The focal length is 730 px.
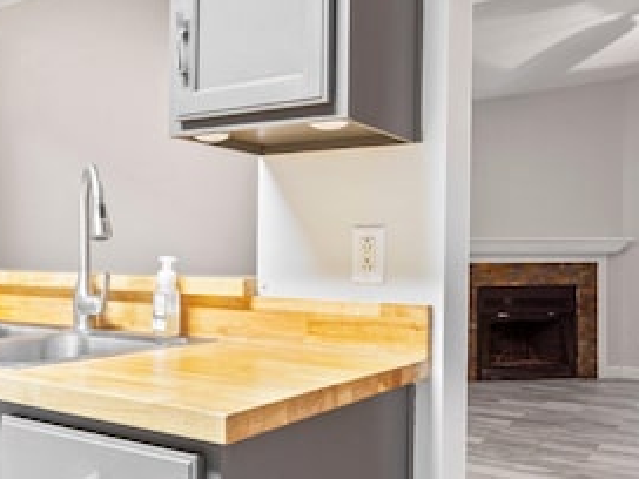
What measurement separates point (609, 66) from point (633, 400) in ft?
9.46

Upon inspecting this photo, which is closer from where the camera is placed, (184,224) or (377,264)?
(377,264)

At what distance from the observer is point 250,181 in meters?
4.24

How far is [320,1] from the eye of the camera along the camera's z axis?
3.85 ft

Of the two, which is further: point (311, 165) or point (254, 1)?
point (311, 165)

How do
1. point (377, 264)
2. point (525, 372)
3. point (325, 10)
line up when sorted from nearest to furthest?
1. point (325, 10)
2. point (377, 264)
3. point (525, 372)

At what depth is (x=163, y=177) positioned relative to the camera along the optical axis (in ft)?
12.2

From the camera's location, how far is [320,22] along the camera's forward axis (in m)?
1.17

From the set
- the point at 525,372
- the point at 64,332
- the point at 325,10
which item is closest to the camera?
the point at 325,10

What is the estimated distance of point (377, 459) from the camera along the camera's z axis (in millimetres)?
1293

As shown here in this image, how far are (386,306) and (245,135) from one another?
0.44m

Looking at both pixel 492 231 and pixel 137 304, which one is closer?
pixel 137 304

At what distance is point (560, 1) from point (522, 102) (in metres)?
3.02

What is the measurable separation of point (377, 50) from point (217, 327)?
75cm

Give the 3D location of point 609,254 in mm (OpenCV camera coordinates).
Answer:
(2721, 156, 7159)

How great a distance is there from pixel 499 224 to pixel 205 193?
14.4 feet

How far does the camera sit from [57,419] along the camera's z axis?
1079 millimetres

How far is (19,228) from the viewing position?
283 cm

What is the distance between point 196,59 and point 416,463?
86cm

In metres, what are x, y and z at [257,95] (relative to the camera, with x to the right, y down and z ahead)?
(-0.11, -0.24, 1.23)

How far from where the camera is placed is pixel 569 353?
278 inches

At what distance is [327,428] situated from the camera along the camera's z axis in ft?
3.74

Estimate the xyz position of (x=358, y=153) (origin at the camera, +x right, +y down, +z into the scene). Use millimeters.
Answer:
(75, -174, 1521)
